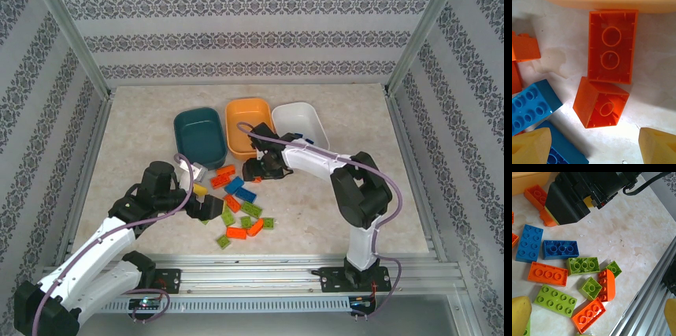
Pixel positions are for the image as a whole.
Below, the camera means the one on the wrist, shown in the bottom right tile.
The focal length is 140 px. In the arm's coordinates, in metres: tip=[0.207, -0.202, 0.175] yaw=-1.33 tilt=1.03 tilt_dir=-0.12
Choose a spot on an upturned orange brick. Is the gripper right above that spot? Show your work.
Upturned orange brick: pixel (589, 314)
Going straight down, the gripper lands at: (546, 314)
Offset right in the picture ≈ 0.073 m
Offset up in the picture ≈ 0.003 m
Picture right, in the arm's axes = (cos(yaw), sin(yaw)) = (cos(-1.33), sin(-1.33)) = (0.238, -0.971)
Picture up, in the arm's axes = (-sin(yaw), cos(yaw)) = (0.971, 0.238)
Move = offset right × picture right + offset up × picture up = 0.073 × (0.238, -0.971) + 0.003 × (0.971, 0.238) = (0.020, -0.070) m
Goal = tip + move = (0.207, -0.202) + (0.020, -0.070) = (0.227, -0.272) m
Distance to move = √(0.020² + (-0.070)²) = 0.073 m
Lined up (within 0.02 m)? 0.073 ≥ 0.02, so no
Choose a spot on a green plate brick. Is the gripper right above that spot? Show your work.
Green plate brick: pixel (554, 300)
Going straight down, the gripper lands at: (546, 314)
Offset right in the picture ≈ 0.004 m
Offset up in the picture ≈ 0.022 m
Picture right, in the arm's axes = (cos(yaw), sin(yaw)) = (cos(-1.33), sin(-1.33)) = (0.238, -0.971)
Picture up, in the arm's axes = (-sin(yaw), cos(yaw)) = (0.971, 0.238)
Move = offset right × picture right + offset up × picture up = 0.004 × (0.238, -0.971) + 0.022 × (0.971, 0.238) = (0.022, 0.001) m
Goal = tip + move = (0.207, -0.202) + (0.022, 0.001) = (0.229, -0.201) m
Distance to move = √(0.022² + 0.001²) = 0.022 m
Lined up (within 0.02 m)? 0.022 ≥ 0.02, so no
